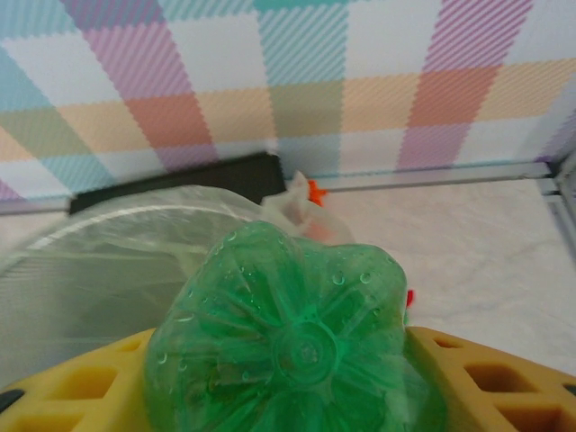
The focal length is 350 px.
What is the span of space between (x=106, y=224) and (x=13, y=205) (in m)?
0.522

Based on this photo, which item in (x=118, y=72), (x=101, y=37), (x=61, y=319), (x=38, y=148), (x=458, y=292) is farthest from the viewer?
(x=38, y=148)

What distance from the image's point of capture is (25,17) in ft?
1.084

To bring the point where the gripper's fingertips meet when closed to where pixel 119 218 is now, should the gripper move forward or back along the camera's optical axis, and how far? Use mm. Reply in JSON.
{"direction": "forward", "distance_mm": 105}

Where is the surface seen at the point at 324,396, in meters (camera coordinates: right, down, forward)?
(0.008, 0.033, 0.066)

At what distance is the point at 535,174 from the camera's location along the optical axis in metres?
0.528

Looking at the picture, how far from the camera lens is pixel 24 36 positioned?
346 millimetres

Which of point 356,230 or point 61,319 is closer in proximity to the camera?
point 61,319

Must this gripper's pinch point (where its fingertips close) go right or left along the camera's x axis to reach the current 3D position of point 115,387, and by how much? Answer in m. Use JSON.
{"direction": "left", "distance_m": 0.032}

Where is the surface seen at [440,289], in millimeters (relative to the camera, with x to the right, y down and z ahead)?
(197, 91, 443)

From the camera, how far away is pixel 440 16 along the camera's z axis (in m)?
0.340

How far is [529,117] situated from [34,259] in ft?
1.826

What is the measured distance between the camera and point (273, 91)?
415mm

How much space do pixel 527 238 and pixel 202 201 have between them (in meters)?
0.460

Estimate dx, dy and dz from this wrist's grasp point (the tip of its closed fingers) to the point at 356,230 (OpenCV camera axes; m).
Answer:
(0.100, -0.016, 0.400)

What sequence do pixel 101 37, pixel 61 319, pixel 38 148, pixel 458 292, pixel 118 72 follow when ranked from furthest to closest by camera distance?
pixel 38 148
pixel 458 292
pixel 118 72
pixel 101 37
pixel 61 319

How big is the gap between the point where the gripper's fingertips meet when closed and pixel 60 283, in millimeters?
188

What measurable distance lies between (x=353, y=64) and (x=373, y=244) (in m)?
0.230

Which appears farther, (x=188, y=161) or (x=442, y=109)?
(x=188, y=161)

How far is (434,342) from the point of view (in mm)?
81

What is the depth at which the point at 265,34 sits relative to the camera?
0.352 meters

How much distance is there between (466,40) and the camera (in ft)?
1.190

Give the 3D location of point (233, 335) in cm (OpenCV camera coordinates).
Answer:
(-1.0, 2.3, 6.9)

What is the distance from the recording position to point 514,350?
1.323 feet

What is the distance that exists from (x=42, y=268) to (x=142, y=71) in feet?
0.865

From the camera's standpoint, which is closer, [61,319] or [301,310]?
[301,310]

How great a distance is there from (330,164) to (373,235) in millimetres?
127
